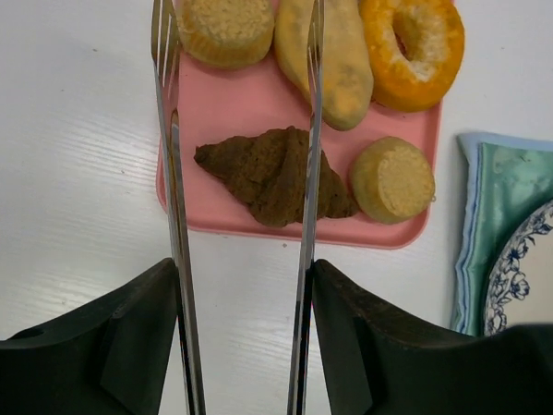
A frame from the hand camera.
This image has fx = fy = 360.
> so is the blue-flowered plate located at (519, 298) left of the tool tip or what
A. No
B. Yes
A
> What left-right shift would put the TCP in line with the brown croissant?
0.8 centimetres right
